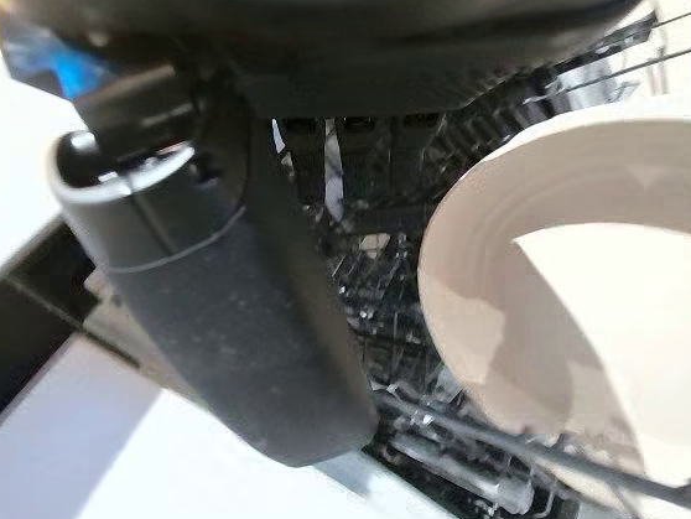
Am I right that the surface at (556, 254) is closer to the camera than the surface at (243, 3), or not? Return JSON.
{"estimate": false}
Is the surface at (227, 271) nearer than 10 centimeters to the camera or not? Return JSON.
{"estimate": true}
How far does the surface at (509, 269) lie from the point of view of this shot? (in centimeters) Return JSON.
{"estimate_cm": 21.7}
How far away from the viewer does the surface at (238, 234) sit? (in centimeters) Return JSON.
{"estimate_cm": 5.6}
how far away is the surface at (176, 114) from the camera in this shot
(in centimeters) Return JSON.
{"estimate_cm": 4.7}
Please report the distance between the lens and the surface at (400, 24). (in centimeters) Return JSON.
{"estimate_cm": 4.6}
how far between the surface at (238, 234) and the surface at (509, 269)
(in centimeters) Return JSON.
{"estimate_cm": 19.4}
